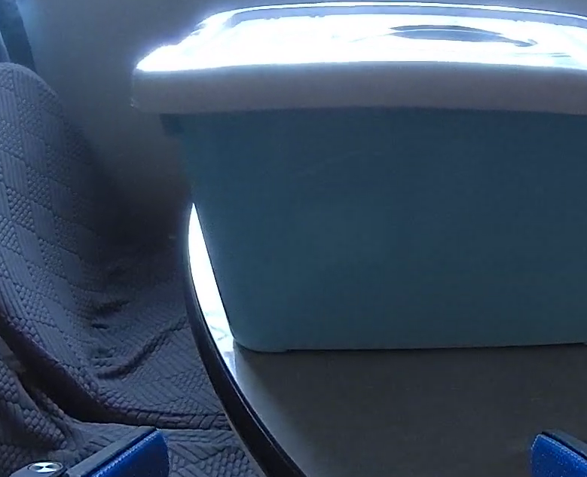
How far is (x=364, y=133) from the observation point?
256 mm

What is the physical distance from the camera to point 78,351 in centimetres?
76.1

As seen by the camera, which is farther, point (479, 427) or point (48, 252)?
point (48, 252)

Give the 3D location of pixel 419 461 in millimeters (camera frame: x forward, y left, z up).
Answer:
(269, -63, -113)

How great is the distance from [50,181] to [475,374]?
0.758 m

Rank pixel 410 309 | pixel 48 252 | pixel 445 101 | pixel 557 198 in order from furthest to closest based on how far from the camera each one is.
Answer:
pixel 48 252
pixel 410 309
pixel 557 198
pixel 445 101

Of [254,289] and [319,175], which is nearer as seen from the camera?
[319,175]

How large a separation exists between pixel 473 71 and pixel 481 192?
66 mm

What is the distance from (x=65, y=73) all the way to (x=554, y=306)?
1000 millimetres

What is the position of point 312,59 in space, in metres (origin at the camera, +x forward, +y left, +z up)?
(0.239, -0.007, 0.078)

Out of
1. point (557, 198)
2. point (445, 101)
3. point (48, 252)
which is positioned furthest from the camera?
point (48, 252)

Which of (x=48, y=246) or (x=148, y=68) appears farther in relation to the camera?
(x=48, y=246)

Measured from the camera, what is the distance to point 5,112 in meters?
0.787

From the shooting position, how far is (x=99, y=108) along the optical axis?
1.051 metres

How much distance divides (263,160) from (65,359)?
0.569 m

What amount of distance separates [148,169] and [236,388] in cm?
84.4

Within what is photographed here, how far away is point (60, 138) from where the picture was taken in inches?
35.52

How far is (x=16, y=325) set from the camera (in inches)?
26.48

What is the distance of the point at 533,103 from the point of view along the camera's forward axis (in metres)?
0.230

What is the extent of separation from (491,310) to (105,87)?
36.30 inches

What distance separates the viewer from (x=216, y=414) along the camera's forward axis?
704 mm

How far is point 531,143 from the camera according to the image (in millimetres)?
250

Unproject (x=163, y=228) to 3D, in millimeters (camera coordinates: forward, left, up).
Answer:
(1135, 262, 23)
